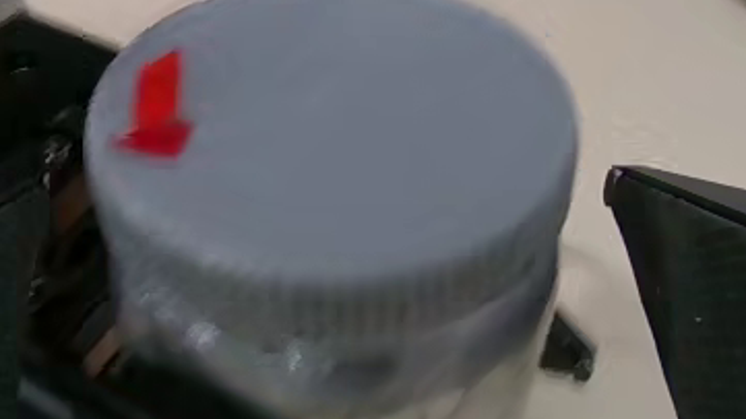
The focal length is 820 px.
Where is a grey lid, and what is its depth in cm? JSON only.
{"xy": [370, 178], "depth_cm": 7.8}
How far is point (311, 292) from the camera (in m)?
0.07
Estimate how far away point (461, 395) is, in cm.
8.8
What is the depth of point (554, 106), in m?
0.09
